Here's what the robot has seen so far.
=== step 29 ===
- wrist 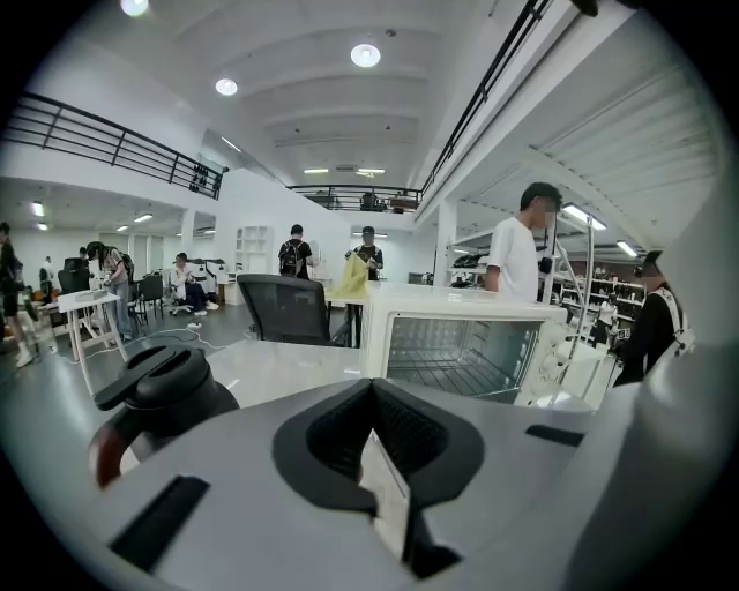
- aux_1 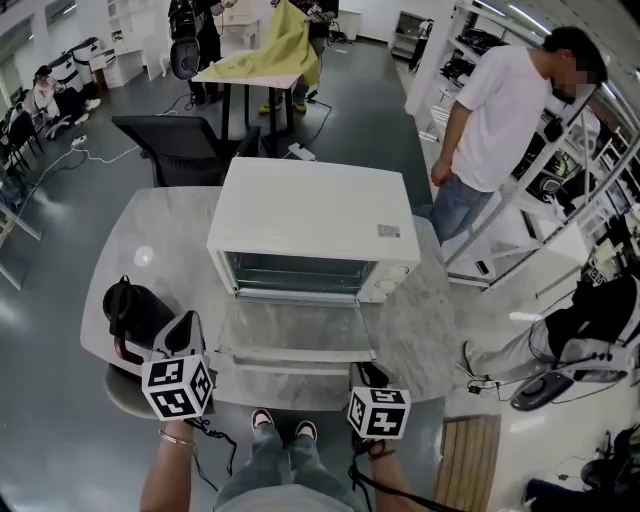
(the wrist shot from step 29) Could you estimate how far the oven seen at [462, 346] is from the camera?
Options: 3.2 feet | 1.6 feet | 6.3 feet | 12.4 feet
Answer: 1.6 feet
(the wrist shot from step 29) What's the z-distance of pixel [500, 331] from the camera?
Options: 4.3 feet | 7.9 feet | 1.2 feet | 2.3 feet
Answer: 1.2 feet
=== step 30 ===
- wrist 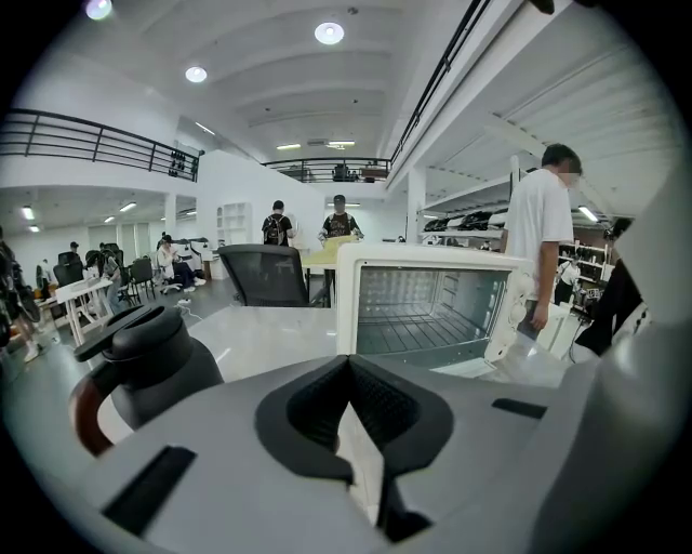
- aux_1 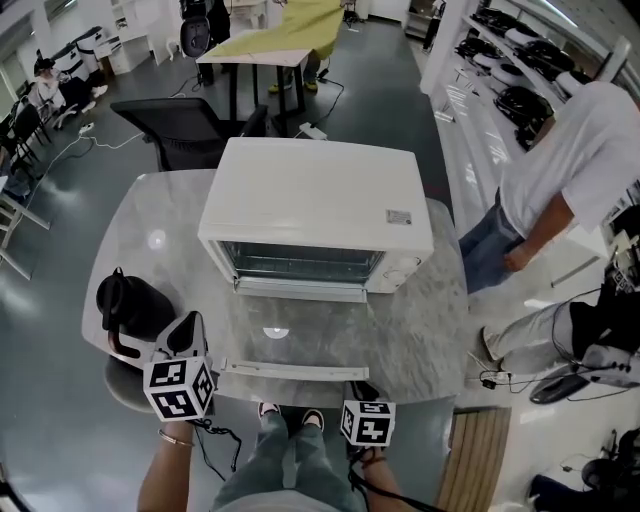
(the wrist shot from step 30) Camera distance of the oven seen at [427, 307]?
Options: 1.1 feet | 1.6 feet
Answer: 1.6 feet
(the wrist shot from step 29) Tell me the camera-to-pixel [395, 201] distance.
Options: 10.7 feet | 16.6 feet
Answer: 16.6 feet
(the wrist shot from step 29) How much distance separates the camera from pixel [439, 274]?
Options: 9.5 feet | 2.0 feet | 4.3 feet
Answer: 9.5 feet
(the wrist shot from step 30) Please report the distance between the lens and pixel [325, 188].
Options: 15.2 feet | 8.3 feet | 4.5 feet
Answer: 15.2 feet
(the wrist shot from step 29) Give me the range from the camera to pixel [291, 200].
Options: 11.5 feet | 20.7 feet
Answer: 11.5 feet
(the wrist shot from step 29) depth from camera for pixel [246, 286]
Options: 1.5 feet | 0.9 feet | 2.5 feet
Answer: 2.5 feet
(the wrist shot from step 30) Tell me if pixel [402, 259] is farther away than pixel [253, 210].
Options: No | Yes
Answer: No
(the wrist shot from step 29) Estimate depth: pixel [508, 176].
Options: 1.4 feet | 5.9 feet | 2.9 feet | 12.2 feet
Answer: 5.9 feet
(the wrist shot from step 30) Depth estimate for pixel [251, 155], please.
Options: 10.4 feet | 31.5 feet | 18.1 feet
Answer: 18.1 feet
